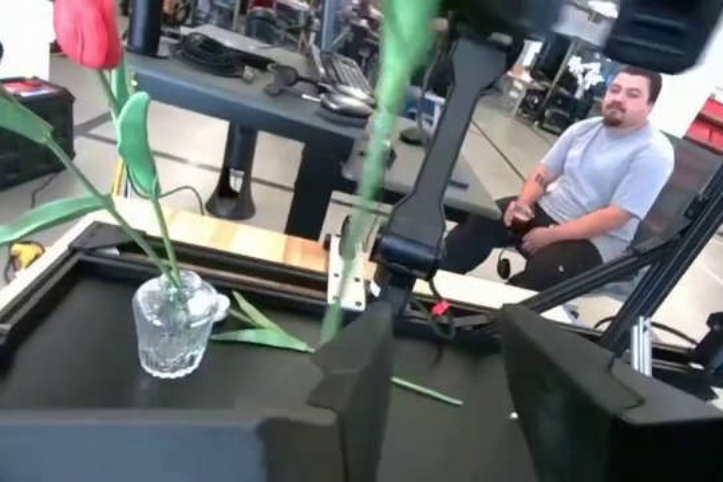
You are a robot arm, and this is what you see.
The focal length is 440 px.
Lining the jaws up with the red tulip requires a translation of 0.172 m left and 0.086 m up.
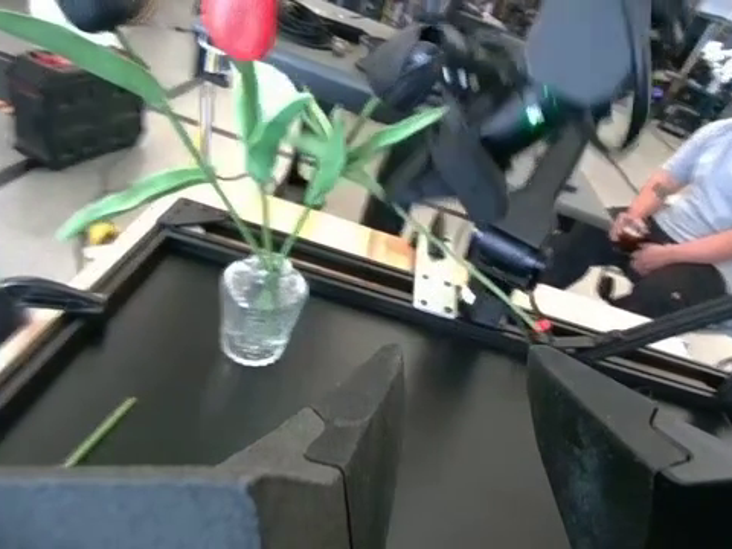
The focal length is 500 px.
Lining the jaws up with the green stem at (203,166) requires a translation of 0.158 m left and 0.014 m up.
